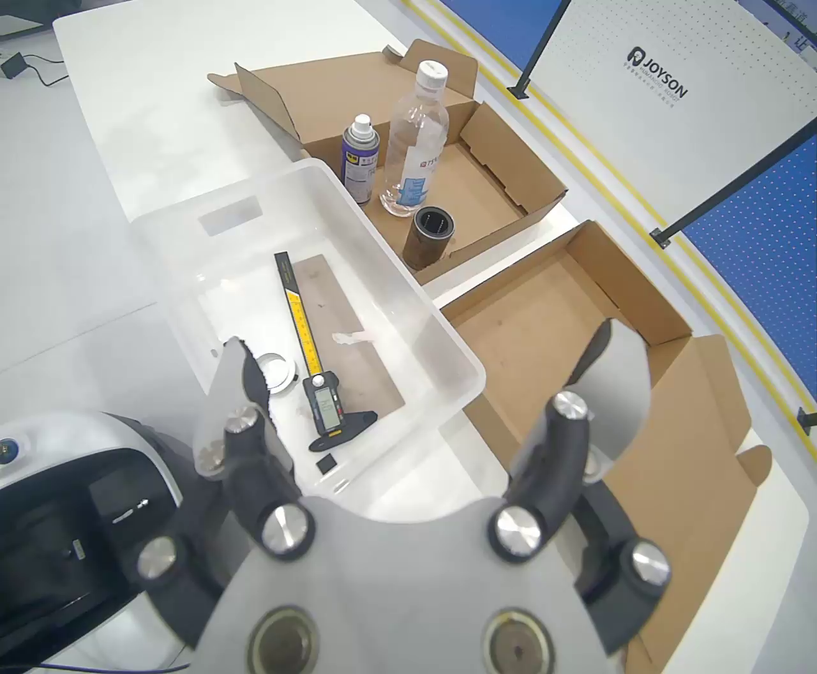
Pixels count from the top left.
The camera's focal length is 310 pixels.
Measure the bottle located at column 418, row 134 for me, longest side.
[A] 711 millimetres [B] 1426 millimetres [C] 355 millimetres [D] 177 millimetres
[D] 177 millimetres
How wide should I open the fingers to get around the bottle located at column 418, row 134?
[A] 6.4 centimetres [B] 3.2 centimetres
[A] 6.4 centimetres
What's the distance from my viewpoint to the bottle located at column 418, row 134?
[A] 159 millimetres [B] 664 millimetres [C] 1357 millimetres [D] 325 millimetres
[D] 325 millimetres
